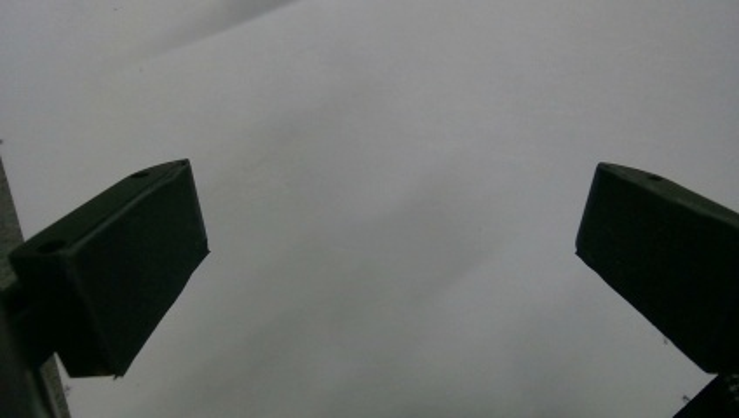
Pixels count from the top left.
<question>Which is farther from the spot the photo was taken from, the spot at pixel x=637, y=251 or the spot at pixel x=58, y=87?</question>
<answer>The spot at pixel x=58, y=87, it's more distant.</answer>
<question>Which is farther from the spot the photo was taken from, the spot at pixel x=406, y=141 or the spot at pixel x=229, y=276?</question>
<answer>The spot at pixel x=406, y=141, it's more distant.</answer>
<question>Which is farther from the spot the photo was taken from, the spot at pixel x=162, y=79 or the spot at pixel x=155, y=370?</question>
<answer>The spot at pixel x=162, y=79, it's more distant.</answer>
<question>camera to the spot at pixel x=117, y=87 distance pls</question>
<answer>About 19.1 centimeters.</answer>
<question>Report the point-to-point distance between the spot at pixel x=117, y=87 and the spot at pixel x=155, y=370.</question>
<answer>It's about 14.0 centimeters.</answer>
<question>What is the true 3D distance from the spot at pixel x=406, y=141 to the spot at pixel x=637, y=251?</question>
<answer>Around 12.8 centimeters, point to point.</answer>
